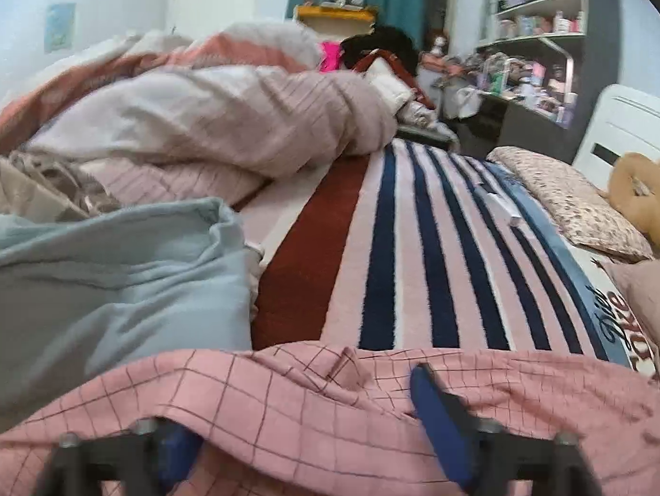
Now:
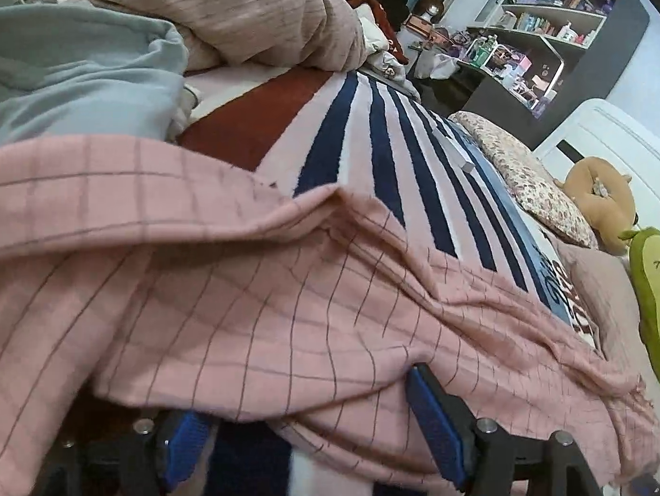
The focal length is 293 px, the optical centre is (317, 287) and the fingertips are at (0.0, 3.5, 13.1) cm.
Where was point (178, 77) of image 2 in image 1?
[242, 254]
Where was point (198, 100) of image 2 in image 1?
[262, 254]
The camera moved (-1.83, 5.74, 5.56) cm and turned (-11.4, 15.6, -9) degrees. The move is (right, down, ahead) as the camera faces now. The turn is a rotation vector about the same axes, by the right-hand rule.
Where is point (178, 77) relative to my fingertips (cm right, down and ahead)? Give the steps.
In image 1: (242, 254)
Lens distortion: too large to triangulate
Depth by eye ≈ 14.0 cm
Right of the camera ≈ -9.1 cm
Down from the camera ≈ -13.9 cm
From the fingertips = (right, down, depth) - fingertips = (-9.1, -13.9, 14.0) - (0.0, 3.5, 13.1) = (-9.1, -17.4, 0.9) cm
Between the fingers? no
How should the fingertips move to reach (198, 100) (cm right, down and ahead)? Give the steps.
In image 1: (262, 254)
Lens distortion: too large to triangulate
Depth by eye ≈ 19.6 cm
Right of the camera ≈ -10.1 cm
Down from the camera ≈ -15.9 cm
From the fingertips = (right, down, depth) - fingertips = (-10.1, -15.9, 19.6) - (0.0, 3.5, 13.1) = (-10.1, -19.4, 6.5) cm
Between the fingers? no
